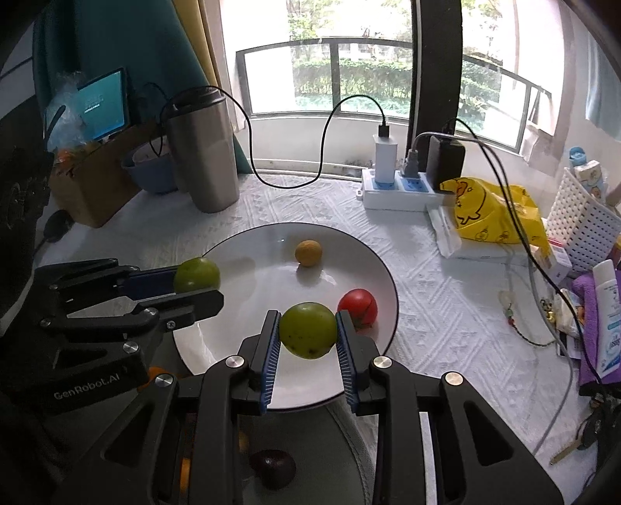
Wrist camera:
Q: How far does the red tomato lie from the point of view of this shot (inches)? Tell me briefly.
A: Close to 6.3 in.
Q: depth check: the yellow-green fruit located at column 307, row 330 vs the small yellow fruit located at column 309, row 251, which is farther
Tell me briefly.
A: The more distant is the small yellow fruit.
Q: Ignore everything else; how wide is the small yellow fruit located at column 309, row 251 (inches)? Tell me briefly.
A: I'd put it at 1.0 in.
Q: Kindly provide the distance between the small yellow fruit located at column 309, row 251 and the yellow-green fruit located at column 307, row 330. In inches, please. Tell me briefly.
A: Roughly 4.6 in in a straight line.
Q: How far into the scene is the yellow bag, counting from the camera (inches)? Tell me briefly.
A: About 7.6 in from the camera.
